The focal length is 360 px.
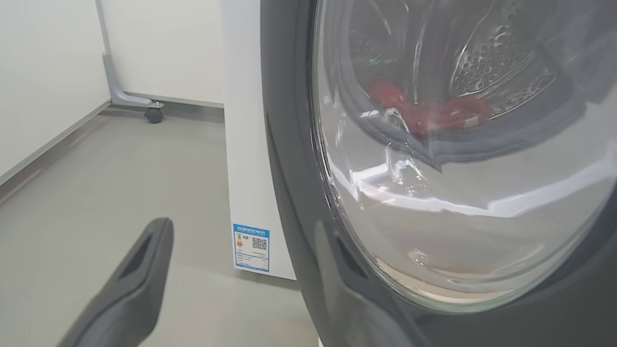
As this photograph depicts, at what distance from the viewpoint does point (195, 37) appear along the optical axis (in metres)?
0.954

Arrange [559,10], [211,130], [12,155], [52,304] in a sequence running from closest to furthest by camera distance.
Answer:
[559,10]
[52,304]
[12,155]
[211,130]

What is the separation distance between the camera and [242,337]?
0.548 m

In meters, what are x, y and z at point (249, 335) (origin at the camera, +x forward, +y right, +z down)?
(0.552, -0.091, 0.251)

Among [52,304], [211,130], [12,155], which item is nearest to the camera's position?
[52,304]

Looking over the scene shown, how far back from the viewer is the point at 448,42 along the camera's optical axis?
1.485 feet

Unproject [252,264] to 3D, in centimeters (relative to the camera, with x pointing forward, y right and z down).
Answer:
(62.3, -9.7, 16.0)

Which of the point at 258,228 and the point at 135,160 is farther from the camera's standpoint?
the point at 135,160

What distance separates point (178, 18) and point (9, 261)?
2.326 feet

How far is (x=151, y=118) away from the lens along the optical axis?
1.087 m

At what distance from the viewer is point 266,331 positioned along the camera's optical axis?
0.562 m

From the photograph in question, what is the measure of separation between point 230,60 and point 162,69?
28.03 inches

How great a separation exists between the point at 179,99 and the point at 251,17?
0.761 m

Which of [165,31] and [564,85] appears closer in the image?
[564,85]

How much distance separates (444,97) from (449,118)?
0.028 m

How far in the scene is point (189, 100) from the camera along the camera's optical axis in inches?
42.12

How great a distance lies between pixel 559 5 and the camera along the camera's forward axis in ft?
1.316

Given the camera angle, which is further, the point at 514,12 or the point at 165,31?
the point at 165,31

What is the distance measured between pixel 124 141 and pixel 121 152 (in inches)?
2.37

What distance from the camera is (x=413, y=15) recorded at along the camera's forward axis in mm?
430

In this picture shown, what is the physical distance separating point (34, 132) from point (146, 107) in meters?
0.333

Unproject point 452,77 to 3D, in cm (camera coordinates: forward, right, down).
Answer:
(47.4, 17.4, -11.8)

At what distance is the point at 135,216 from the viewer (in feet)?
2.426
